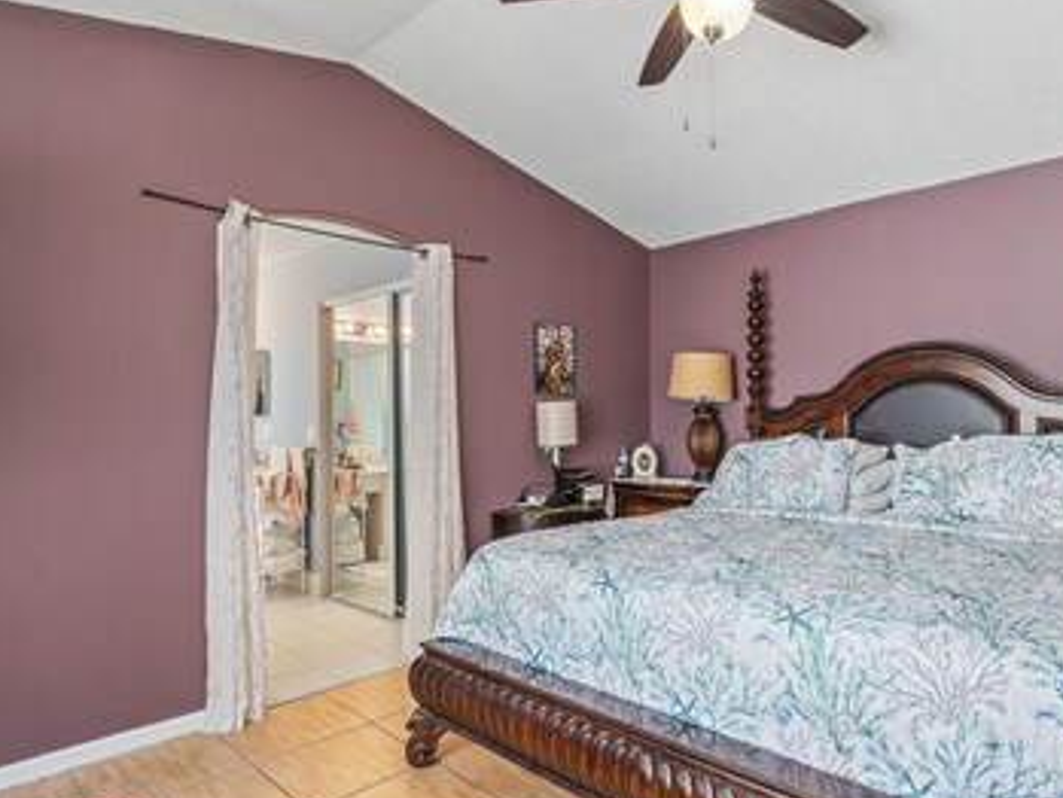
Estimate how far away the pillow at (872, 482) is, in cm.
355.4
